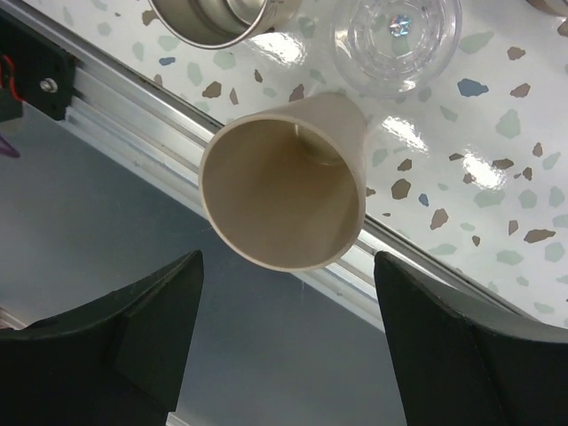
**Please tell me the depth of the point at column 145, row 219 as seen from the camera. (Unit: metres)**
approx. 0.384 metres

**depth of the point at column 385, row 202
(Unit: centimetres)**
approx. 29.6 centimetres

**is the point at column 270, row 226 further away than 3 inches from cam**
yes

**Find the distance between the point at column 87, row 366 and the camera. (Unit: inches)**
approx. 2.6 inches

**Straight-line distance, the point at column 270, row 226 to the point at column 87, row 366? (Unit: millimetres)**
approx. 151 millimetres

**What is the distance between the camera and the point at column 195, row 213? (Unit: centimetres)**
approx. 35.9 centimetres

